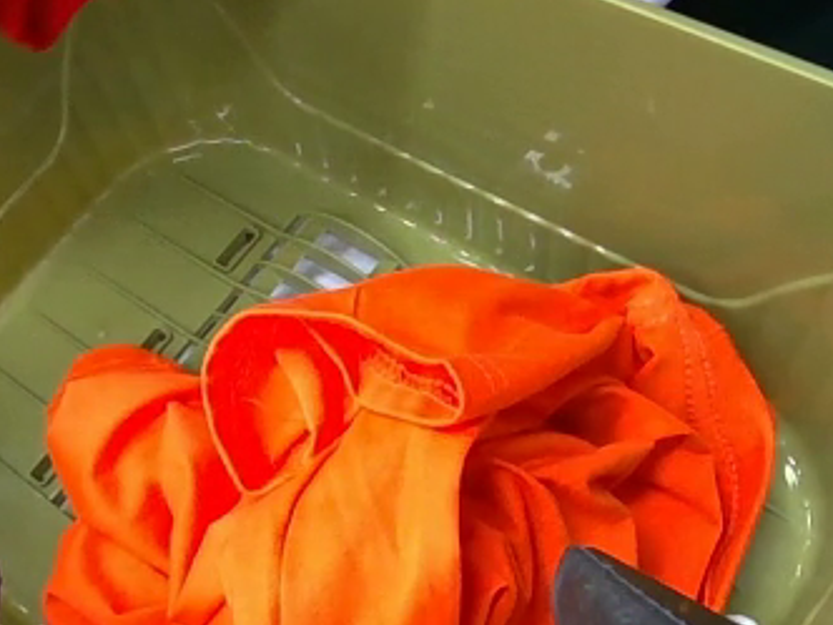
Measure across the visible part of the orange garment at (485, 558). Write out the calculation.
True size ≈ 23.5 cm
Edge pixels: (59, 552), (739, 563)
Size in the image = √((739 − 59)² + (563 − 552)²) = 680 px
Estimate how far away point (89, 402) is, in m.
0.368
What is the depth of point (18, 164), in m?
0.437
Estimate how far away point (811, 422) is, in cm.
33.4
